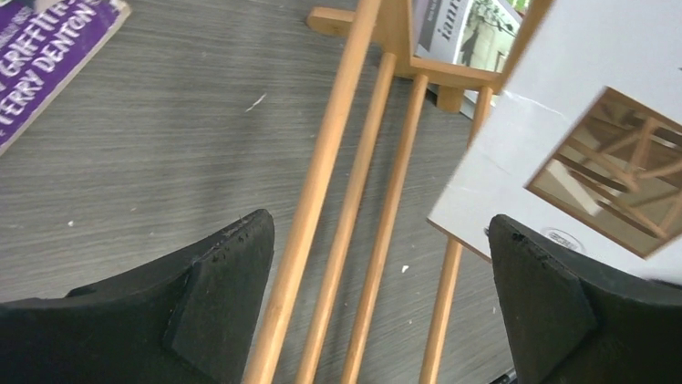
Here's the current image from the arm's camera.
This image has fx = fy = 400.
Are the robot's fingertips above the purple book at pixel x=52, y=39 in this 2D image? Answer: no
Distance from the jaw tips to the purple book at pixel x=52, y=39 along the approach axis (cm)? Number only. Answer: 13.2
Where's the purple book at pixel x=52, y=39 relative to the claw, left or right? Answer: left
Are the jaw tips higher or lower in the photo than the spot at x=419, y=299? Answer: higher
